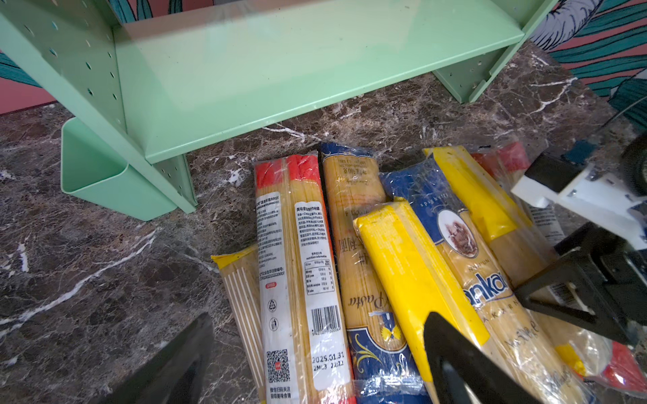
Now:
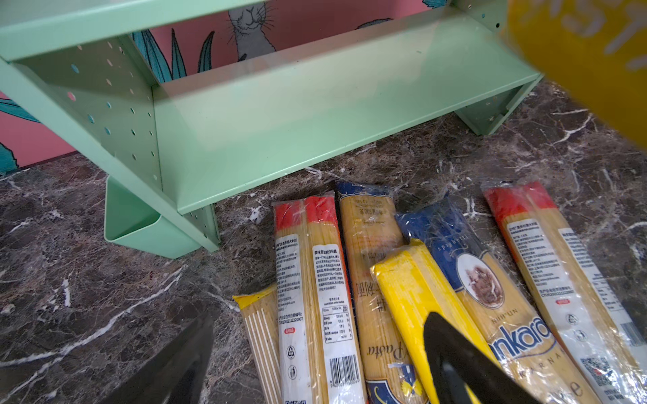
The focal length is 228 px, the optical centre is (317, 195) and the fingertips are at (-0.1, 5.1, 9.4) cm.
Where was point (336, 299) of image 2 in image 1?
[319, 253]
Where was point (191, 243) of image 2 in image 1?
[164, 202]
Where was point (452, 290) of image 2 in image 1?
[432, 243]
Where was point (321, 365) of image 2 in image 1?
[303, 316]
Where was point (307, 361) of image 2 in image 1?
[289, 313]
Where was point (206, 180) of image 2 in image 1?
[177, 128]
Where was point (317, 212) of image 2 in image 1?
[300, 170]
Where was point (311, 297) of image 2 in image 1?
[293, 251]
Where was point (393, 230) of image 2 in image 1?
[377, 190]
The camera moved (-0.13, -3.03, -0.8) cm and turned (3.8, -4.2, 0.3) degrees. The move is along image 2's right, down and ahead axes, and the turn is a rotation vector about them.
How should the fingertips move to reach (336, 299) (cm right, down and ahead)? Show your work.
Same point in image 1: (319, 253)
Lens distortion: small, but non-square pixels can throw off triangulation
Depth ≈ 24.1 cm
Right of the camera ≈ 2.1 cm
Down from the camera ≈ 10.3 cm
Offset = (right, down, depth) − fingertips = (2.1, 10.3, 24.1) − (-0.1, 5.1, 9.4) = (2.2, 5.2, 14.7) cm
Would the fingertips close on that exact spot? no
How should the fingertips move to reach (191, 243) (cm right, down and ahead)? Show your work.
Same point in image 1: (164, 202)
Lens distortion: small, but non-square pixels can throw off triangulation
Depth ≈ 30.3 cm
Right of the camera ≈ -16.7 cm
Down from the camera ≈ 6.1 cm
Offset = (right, down, depth) − fingertips = (-16.7, 6.1, 30.3) − (-0.1, 5.1, 9.4) = (-16.6, 1.0, 20.9) cm
Would the fingertips close on that exact spot? no
